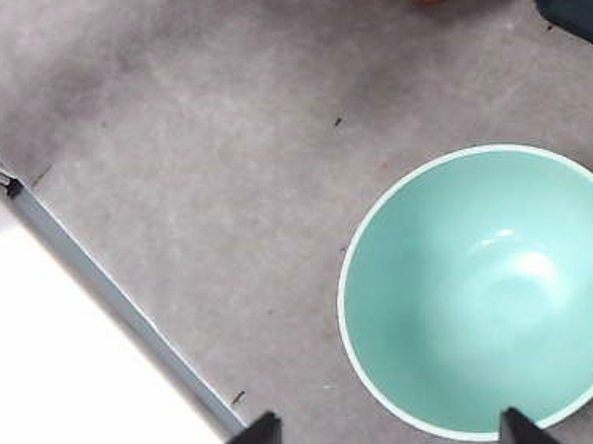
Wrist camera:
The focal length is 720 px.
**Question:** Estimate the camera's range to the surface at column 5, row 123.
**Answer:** ~53.2 cm

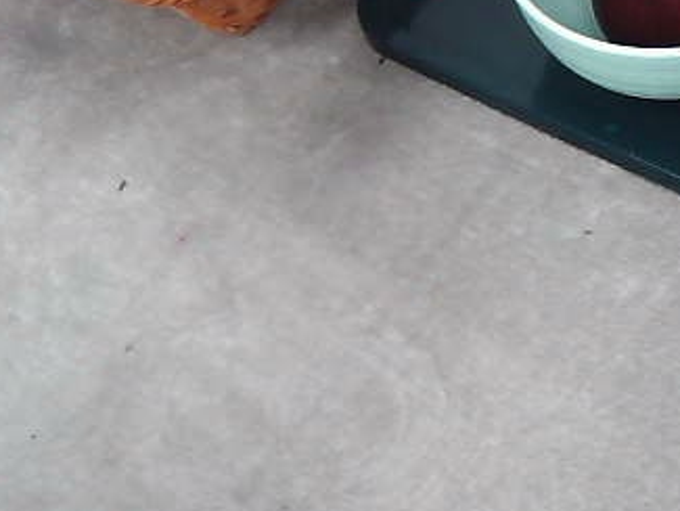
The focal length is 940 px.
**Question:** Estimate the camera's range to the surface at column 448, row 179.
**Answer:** ~35.9 cm

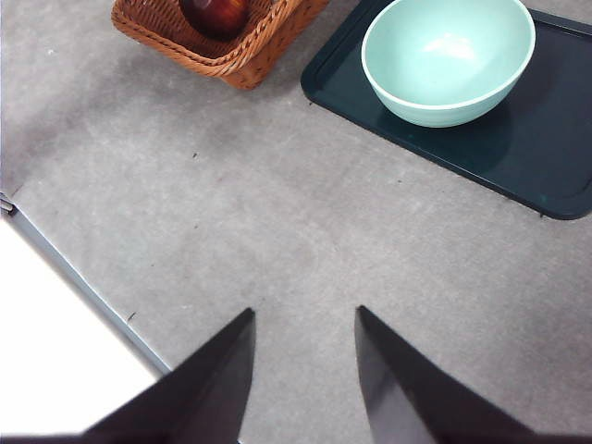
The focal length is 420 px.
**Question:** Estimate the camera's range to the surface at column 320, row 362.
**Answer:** ~29.6 cm

